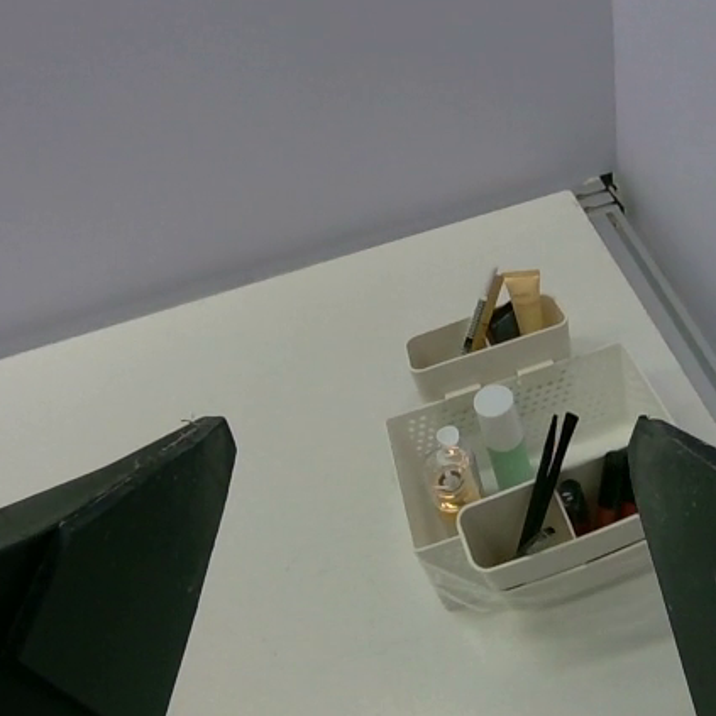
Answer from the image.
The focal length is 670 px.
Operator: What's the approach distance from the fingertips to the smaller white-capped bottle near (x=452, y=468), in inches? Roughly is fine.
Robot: ~6 in
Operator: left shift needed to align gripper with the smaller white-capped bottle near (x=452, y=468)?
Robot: No
